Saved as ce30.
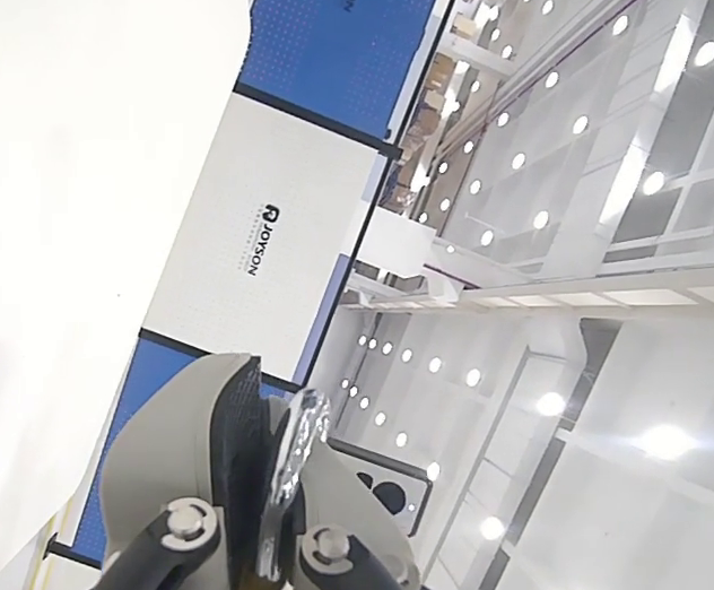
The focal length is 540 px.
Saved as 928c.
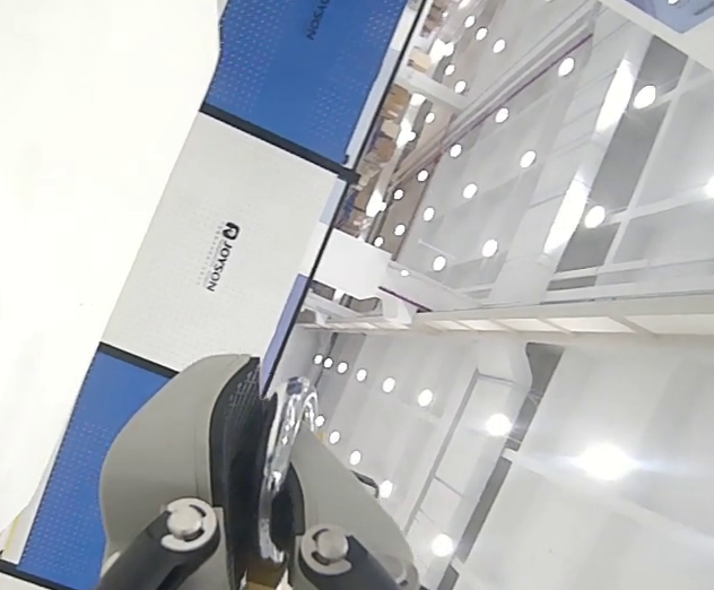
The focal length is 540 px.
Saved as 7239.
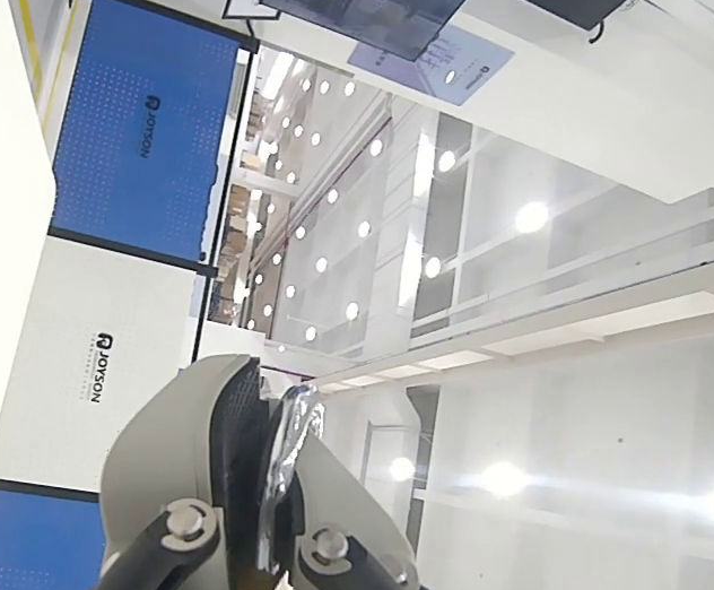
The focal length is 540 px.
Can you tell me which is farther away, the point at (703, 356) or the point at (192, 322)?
The point at (703, 356).
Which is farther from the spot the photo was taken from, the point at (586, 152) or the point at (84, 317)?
The point at (586, 152).
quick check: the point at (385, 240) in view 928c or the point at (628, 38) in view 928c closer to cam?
The point at (628, 38) in view 928c.
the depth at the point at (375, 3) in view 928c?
Around 3.25m.
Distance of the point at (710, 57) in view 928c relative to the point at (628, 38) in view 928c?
Around 6.56m.
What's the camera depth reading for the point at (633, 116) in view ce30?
Around 9.18m.
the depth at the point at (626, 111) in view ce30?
Around 9.33m.
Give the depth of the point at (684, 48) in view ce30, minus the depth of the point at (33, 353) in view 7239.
6.30m.
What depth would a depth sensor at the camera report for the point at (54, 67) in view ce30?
Around 0.24m.
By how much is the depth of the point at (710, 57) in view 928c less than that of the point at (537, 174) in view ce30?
7.04m.
